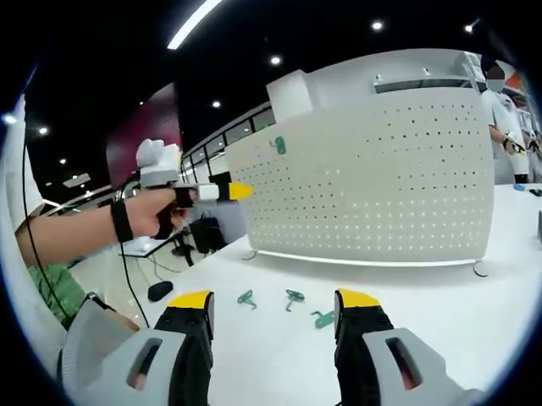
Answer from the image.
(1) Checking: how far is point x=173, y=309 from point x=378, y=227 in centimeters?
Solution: I get 38.6 centimeters.
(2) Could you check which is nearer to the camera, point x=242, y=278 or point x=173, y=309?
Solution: point x=173, y=309
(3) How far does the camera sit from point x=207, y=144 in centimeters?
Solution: Point x=207, y=144 sits about 501.2 centimeters away.
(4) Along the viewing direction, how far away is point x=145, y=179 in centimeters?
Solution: 20.9 centimeters from the camera.
